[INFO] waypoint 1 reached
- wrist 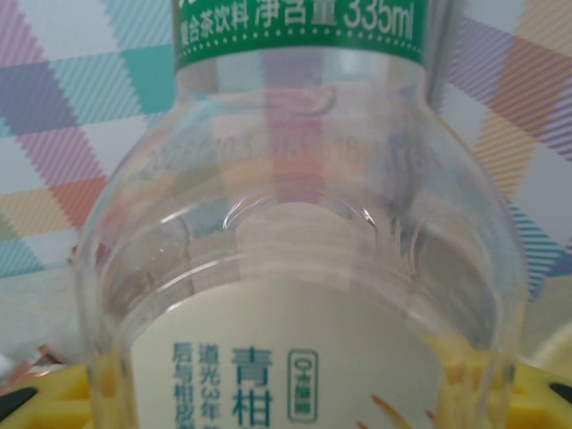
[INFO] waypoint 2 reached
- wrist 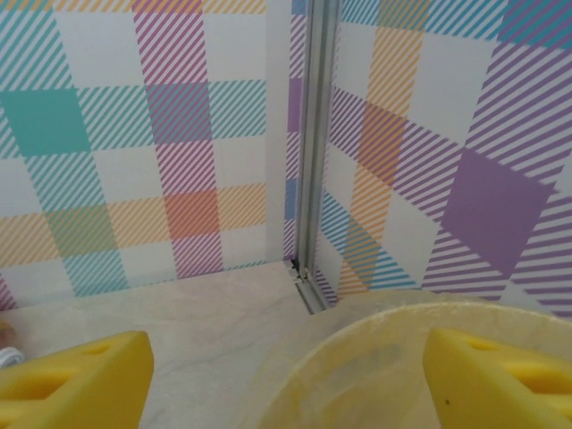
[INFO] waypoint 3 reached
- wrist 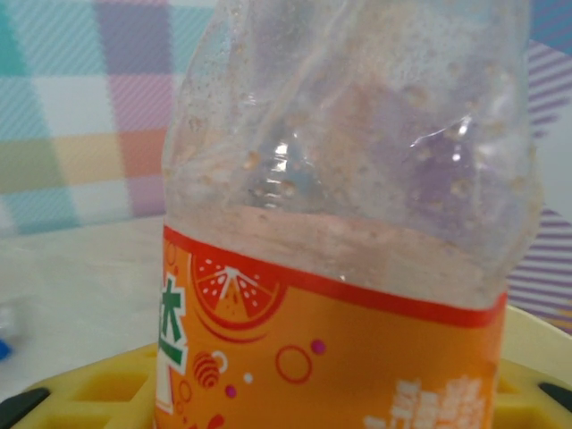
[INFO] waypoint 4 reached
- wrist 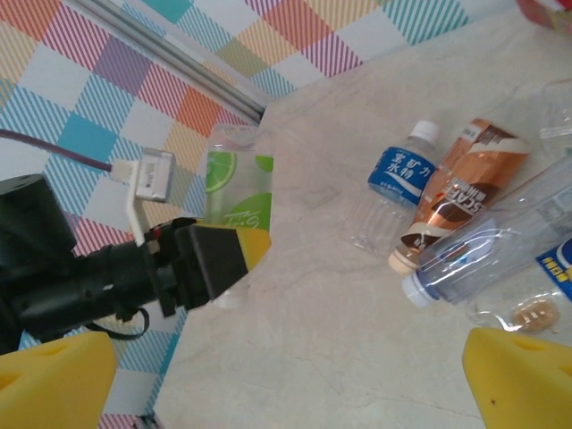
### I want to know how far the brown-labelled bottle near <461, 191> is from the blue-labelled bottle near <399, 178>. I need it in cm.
About 6.7 cm.

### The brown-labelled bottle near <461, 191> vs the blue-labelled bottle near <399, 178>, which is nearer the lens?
The brown-labelled bottle.

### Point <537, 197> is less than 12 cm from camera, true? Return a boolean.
False

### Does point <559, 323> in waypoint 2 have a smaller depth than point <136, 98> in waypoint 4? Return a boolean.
True

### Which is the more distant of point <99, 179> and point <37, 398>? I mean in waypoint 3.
Point <99, 179>.

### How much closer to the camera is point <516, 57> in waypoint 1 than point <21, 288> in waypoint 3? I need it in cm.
10.5 cm.

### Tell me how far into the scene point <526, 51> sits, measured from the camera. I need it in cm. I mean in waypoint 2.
About 25.6 cm.

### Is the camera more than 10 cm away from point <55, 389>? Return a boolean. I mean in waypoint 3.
False

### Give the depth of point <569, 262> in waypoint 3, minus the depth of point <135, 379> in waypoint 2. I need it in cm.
16.4 cm.

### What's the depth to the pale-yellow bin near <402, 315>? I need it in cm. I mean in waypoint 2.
About 19.9 cm.

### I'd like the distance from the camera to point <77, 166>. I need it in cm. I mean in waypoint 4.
About 64.7 cm.

